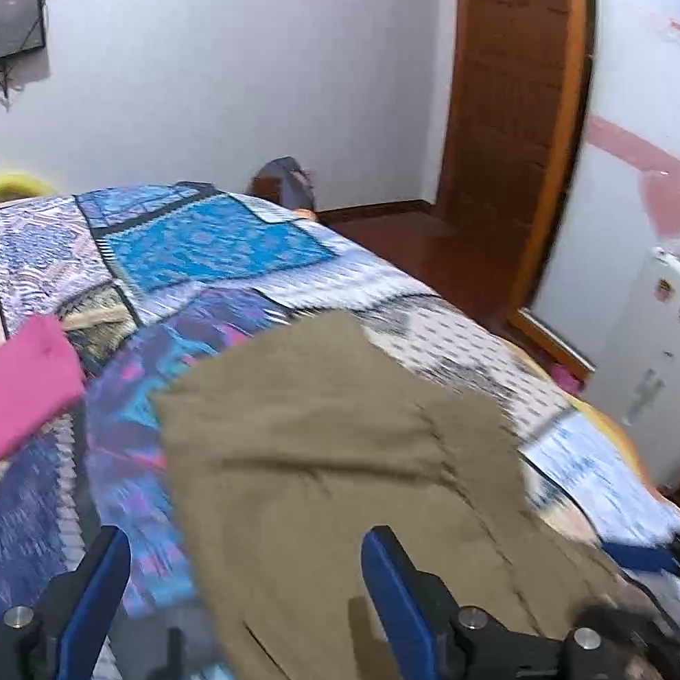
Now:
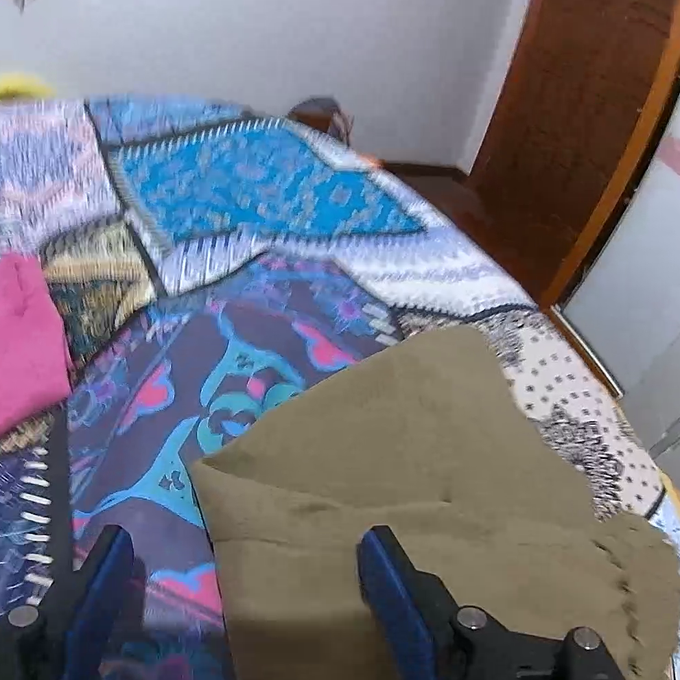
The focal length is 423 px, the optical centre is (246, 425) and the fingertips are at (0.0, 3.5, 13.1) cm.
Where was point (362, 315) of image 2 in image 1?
[266, 316]
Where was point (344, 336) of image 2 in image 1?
[250, 328]
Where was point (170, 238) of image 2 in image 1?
[144, 291]
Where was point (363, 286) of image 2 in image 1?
[273, 299]
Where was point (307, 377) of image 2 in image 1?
[220, 350]
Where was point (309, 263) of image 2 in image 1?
[234, 291]
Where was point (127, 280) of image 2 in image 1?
[117, 321]
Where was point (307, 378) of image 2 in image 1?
[219, 351]
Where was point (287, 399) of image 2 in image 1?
[205, 361]
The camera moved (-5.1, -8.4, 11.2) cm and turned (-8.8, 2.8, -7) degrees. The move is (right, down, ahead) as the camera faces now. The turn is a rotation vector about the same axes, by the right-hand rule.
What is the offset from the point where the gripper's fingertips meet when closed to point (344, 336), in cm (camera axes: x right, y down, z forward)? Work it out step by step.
In image 1: (250, 328)
Lens distortion: small
Corrected for the turn = (250, 328) rotated by (8.8, -2.8, 7) degrees = (245, 257)
Disparity in x = 245 - 344 = -99 px
Pixels from centre = 245 - 246 = -1 px
Depth = (focal length * move right - pixels from centre * move ahead) / disparity = (423 * (-5.1) - (-1) * 11.2) / (-99) = (-2157.3 - (-11.2)) / (-99) = -2146.1 / (-99) = 21.7 cm
Right of the camera ~ 5.2 cm
Down from the camera ~ -4.7 cm
From the fingertips = (right, down, depth) - fingertips = (5.2, -4.7, 21.7) - (0.0, 3.5, 13.1) = (5.2, -8.2, 8.6) cm
If I closed now, would that point be between the fingertips? no
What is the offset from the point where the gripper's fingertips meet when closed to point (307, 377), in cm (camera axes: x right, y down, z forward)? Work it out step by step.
In image 1: (220, 350)
Lens distortion: small
Corrected for the turn = (220, 350) rotated by (8.8, -2.8, 7) degrees = (212, 276)
Disparity in y = 276 - 377 = -101 px
Pixels from centre = 276 - 425 = -149 px
Depth = (focal length * move down - pixels from centre * move ahead) / disparity = (423 * (-8.4) - (-149) * 11.2) / (-101) = (-3553.2 - (-1668.8)) / (-101) = -1884.4 / (-101) = 18.7 cm
Right of the camera = (x - centre x) * depth / focal length = (307 - 246) * 18.7 / 423 = 2.7 cm
Down from the camera = (y - centre y) * depth / focal length = (377 - 425) * 18.7 / 423 = -2.1 cm
From the fingertips = (right, down, depth) - fingertips = (2.7, -2.1, 18.7) - (0.0, 3.5, 13.1) = (2.7, -5.6, 5.6) cm
If I closed now, would that point be between the fingertips? no
